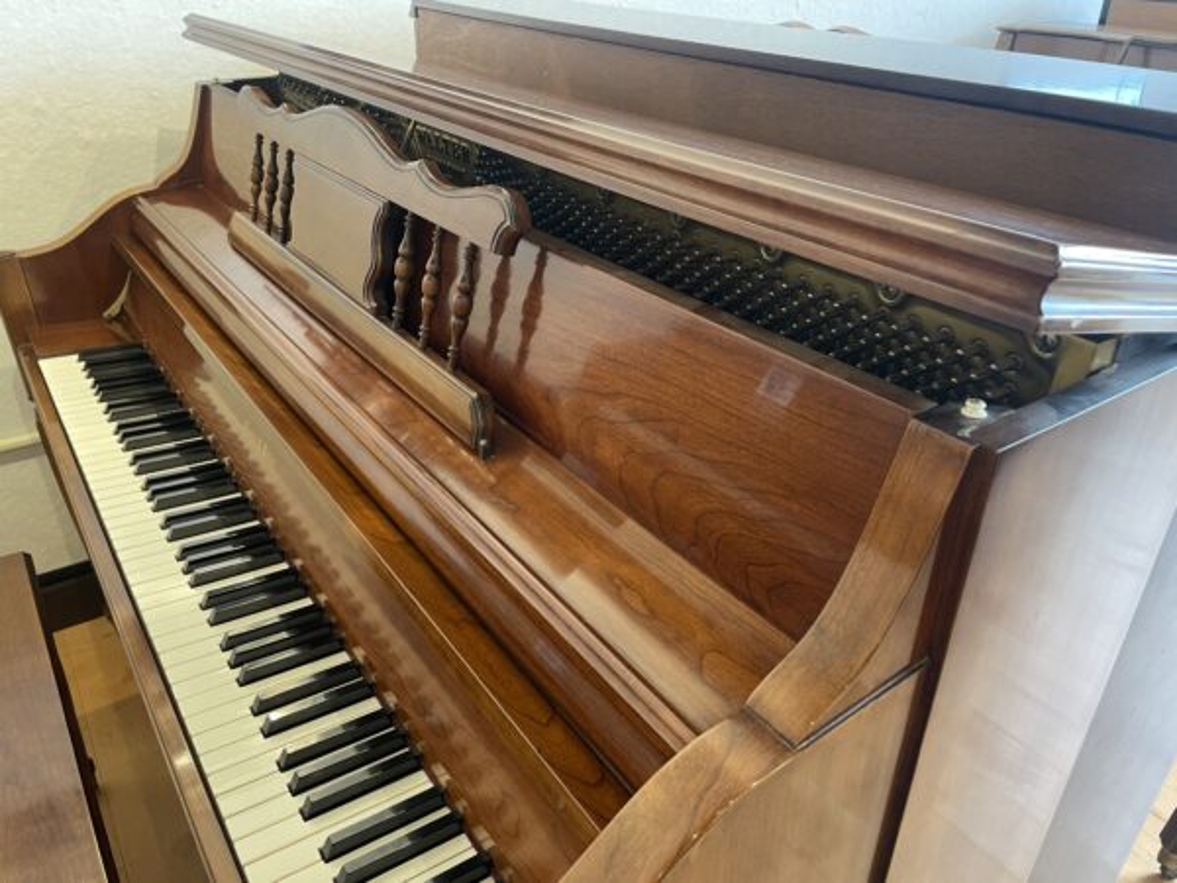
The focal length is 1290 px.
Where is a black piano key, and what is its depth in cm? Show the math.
Location: (358, 785)
Opposite edges: (299, 811), (418, 758)
Size in the image = √((418 − 299)² + (811 − 758)²) = 130 px
Actual size ≈ 9.6 cm
Distance from the camera = focal length × actual size ÷ size in the image = 1290 × 9.6 ÷ 130 = 95.3 cm
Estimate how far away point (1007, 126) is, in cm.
84.7
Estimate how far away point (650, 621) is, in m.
0.82
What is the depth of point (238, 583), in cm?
115.3
